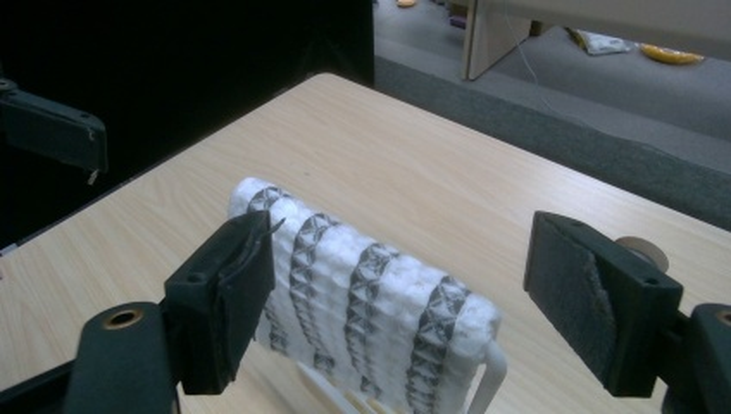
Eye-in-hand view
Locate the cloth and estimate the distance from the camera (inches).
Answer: (362,299), 6in
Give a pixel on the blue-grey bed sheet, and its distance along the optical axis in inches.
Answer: I can't see the blue-grey bed sheet here.
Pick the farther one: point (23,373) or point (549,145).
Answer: The farther one is point (549,145).
